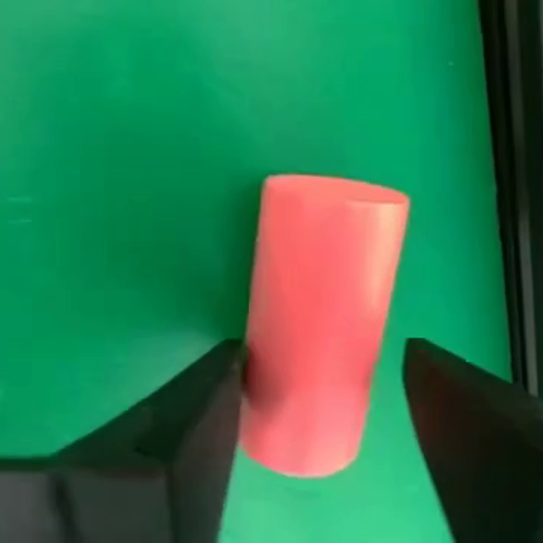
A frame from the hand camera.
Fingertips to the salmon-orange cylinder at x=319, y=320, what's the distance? approx 20 mm
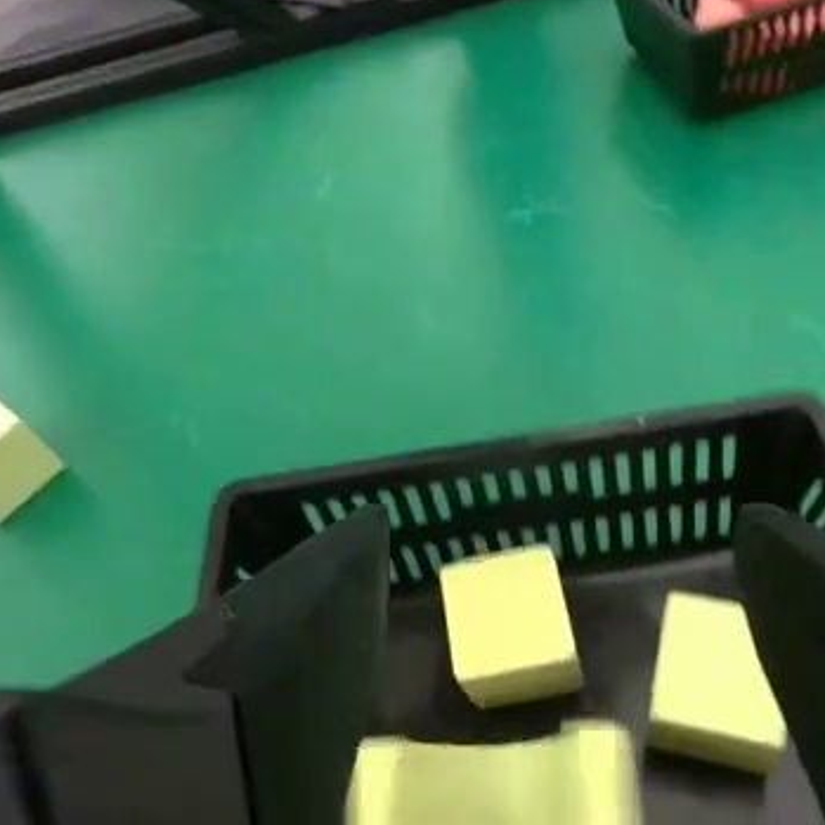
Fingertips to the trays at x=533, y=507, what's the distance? approx 93 mm
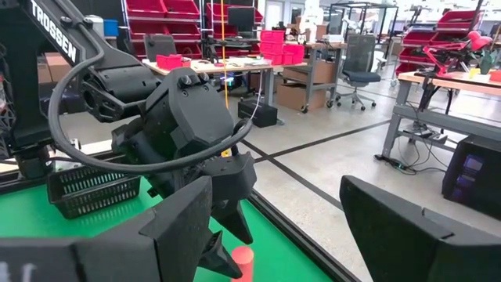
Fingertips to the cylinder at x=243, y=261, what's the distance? approx 250 mm
